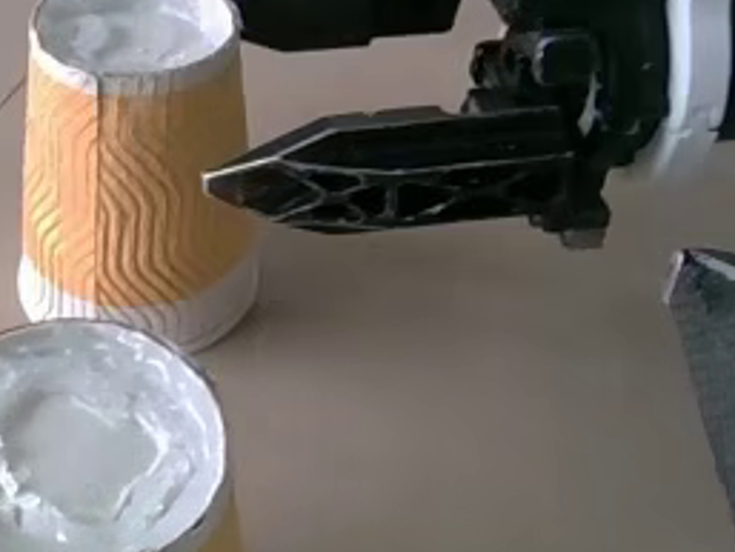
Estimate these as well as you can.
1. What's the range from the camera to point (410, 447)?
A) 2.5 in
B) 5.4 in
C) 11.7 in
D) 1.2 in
C) 11.7 in
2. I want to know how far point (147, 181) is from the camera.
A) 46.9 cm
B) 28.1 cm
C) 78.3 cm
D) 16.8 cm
B) 28.1 cm
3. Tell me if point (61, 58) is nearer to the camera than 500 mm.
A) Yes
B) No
A) Yes
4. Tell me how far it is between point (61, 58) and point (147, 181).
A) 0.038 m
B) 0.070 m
A) 0.038 m
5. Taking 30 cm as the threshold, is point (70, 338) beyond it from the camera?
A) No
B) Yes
A) No
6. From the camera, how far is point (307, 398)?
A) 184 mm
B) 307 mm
B) 307 mm
